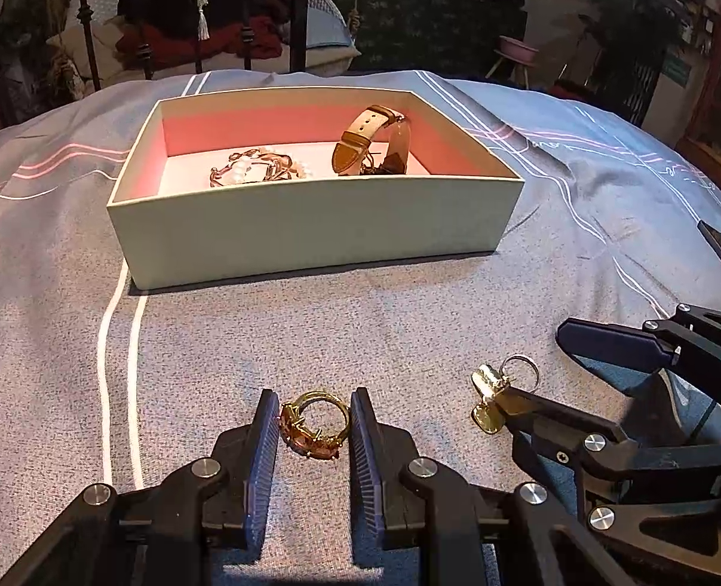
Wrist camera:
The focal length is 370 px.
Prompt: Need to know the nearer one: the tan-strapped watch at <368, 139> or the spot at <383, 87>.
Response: The tan-strapped watch at <368, 139>

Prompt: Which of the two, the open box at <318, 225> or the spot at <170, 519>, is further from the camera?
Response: The open box at <318, 225>

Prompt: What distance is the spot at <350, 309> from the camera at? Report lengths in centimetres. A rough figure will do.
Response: Around 16 centimetres

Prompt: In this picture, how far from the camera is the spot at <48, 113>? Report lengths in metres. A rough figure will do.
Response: Around 0.29 metres

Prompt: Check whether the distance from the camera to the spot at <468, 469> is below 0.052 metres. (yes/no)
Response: No

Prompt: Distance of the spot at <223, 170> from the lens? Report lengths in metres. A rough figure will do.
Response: Around 0.23 metres

